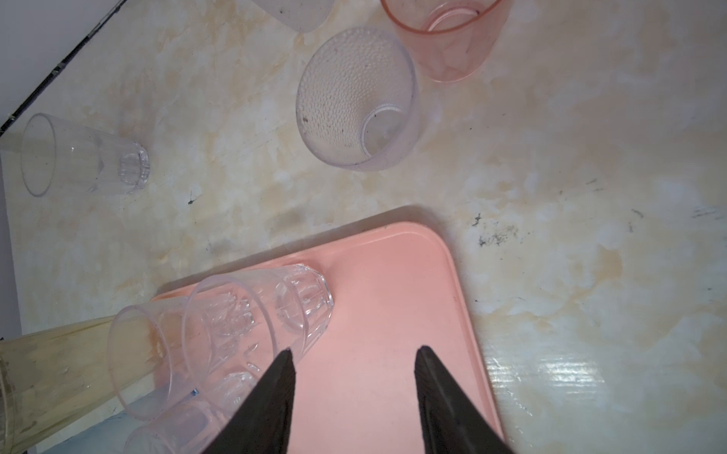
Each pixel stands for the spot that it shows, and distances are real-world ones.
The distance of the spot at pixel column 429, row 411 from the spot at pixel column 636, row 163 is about 0.189 m.
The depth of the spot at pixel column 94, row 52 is 0.367 m.
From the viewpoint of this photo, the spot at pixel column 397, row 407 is 0.220 m away.
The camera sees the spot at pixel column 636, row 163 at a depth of 0.162 m.
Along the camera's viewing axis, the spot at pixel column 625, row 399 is 0.171 m out.
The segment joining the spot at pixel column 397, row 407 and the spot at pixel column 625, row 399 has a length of 0.149 m.
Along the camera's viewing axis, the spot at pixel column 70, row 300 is 0.413 m out.
